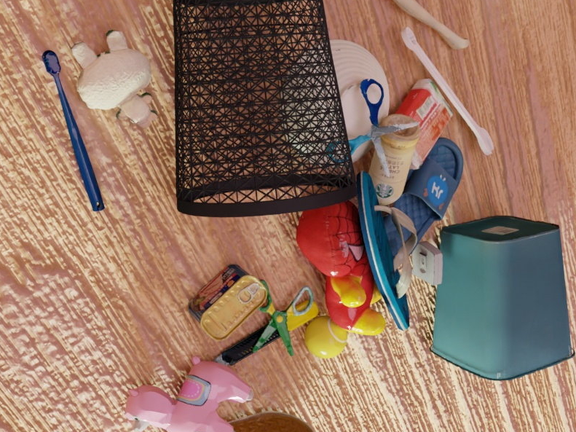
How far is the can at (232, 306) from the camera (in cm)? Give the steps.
Edges: (202, 329), (259, 279)
Real size across the line of sight ≈ 10.4 cm
Size in the image = √((259 − 202)² + (329 − 279)²) = 76 px
Focal length ≈ 670 px
Distance = focal length × real size / size in the image = 670 × 10.4 / 76 = 91.7 cm
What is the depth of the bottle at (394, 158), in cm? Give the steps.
Edges: (404, 114), (379, 204)
Real size across the line of sight ≈ 13.3 cm
Size in the image = √((404 − 379)² + (204 − 114)²) = 93 px
Distance = focal length × real size / size in the image = 670 × 13.3 / 93 = 95.8 cm
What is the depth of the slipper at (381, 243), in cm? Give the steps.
Edges: (358, 174), (401, 330)
Real size across the line of sight ≈ 23.4 cm
Size in the image = √((401 − 358)² + (330 − 174)²) = 162 px
Distance = focal length × real size / size in the image = 670 × 23.4 / 162 = 96.8 cm
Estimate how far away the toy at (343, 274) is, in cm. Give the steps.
Edges: (328, 206), (363, 334)
Real size across the line of sight ≈ 19.2 cm
Size in the image = √((363 − 328)² + (334 − 206)²) = 133 px
Distance = focal length × real size / size in the image = 670 × 19.2 / 133 = 96.7 cm
